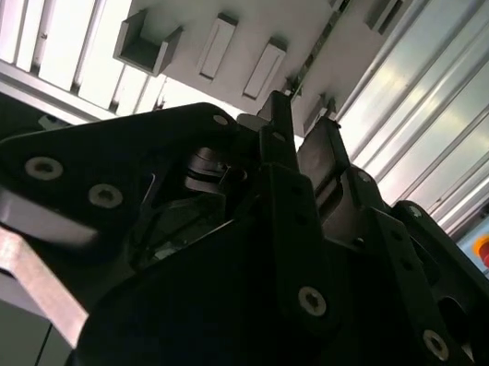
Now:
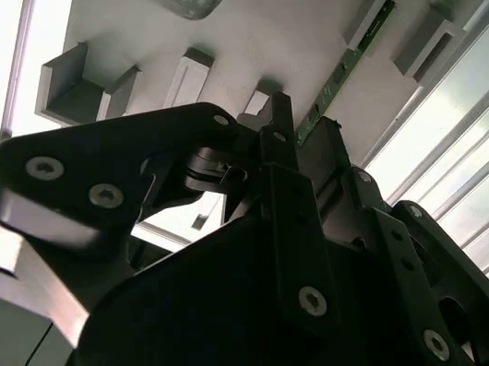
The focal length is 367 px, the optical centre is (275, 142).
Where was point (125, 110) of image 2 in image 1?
[170, 63]
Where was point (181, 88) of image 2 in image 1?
[213, 43]
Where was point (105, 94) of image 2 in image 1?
[164, 42]
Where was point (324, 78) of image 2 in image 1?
[316, 36]
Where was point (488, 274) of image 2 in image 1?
[448, 200]
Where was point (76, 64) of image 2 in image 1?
[137, 25]
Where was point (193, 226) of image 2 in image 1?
hidden
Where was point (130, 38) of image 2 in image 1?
[178, 6]
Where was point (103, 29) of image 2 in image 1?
out of view
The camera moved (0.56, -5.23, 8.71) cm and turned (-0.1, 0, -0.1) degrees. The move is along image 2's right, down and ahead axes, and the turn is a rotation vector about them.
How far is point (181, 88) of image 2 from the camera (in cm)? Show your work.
Match in image 1: (213, 43)
Lens distortion: small
With the camera's turn undone = (213, 43) rotated by (0.1, 0, 0.1) degrees = (213, 42)
Disparity in y = 42 − 88 = -46 px
Pixels from centre = 42 − 142 = -100 px
Depth = (focal length × move down − pixels from centre × move ahead) / disparity = (367 × (-5.23) − (-100) × 8.71) / (-46) = (-1919.41 − (-871)) / (-46) = -1048.41 / (-46) = 22.8 cm
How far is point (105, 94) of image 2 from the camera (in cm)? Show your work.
Match in image 1: (164, 42)
Lens distortion: small
With the camera's turn undone = (164, 42) rotated by (0.1, 0, 0.1) degrees = (164, 41)
Disparity in x = 164 − 105 = 59 px
Pixels from centre = 164 − 275 = -111 px
Depth = (focal length × move right − pixels from centre × move ahead) / disparity = (367 × 0.56 − (-111) × 8.71) / 59 = (205.52 − (-966.81)) / 59 = 1172.33 / 59 = 19.9 cm
